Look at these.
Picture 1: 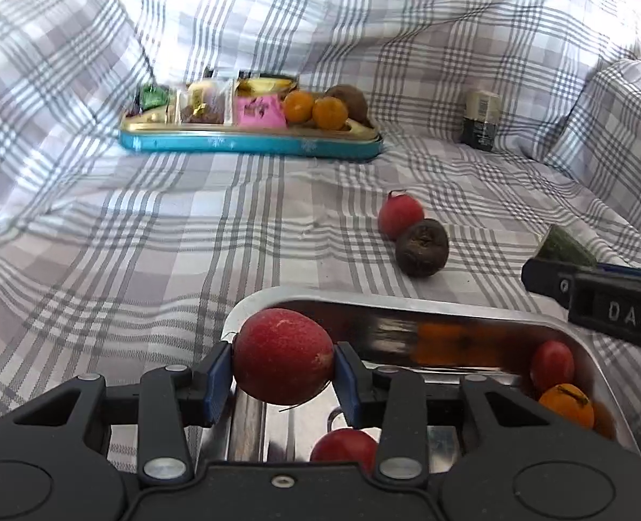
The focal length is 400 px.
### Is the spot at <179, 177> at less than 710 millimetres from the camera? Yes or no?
yes

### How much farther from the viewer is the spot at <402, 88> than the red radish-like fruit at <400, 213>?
approx. 270 millimetres

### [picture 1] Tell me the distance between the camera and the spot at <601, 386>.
approx. 210 millimetres

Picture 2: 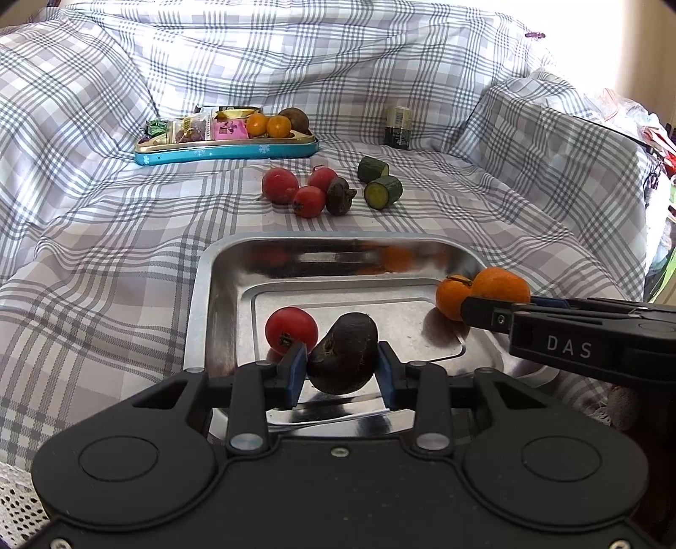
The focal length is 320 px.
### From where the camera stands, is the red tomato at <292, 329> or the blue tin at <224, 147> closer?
the red tomato

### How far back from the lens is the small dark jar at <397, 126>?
approx. 587 millimetres

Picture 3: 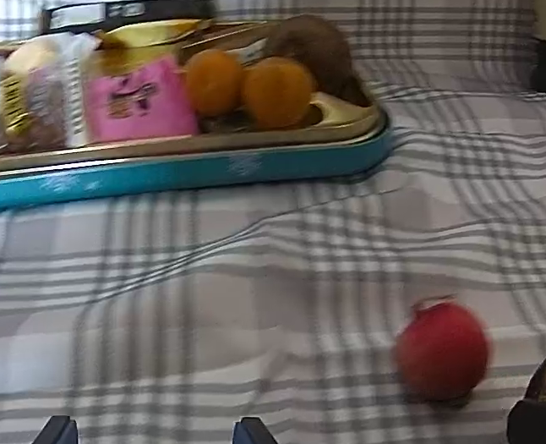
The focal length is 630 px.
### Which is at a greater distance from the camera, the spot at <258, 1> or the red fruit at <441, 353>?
the spot at <258, 1>

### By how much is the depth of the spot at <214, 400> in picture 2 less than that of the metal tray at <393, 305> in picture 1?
142 millimetres

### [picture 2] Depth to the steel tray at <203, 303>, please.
approx. 183 millimetres

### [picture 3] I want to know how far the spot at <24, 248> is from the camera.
approx. 297 millimetres

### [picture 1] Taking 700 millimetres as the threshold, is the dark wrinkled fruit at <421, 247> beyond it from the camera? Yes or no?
no

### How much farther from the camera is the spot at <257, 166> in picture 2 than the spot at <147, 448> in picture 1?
305 millimetres

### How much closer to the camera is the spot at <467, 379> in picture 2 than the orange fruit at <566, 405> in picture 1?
99 millimetres

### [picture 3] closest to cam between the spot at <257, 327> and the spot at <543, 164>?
the spot at <257, 327>

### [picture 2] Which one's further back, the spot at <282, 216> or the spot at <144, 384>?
the spot at <282, 216>

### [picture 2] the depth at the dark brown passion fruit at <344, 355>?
approx. 134 millimetres

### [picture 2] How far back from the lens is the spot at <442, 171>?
approx. 528 millimetres

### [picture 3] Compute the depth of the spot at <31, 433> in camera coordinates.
approx. 203 millimetres

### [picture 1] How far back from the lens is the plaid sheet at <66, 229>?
approx. 253 millimetres

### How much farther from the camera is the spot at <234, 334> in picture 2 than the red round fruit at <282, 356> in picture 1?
72 millimetres

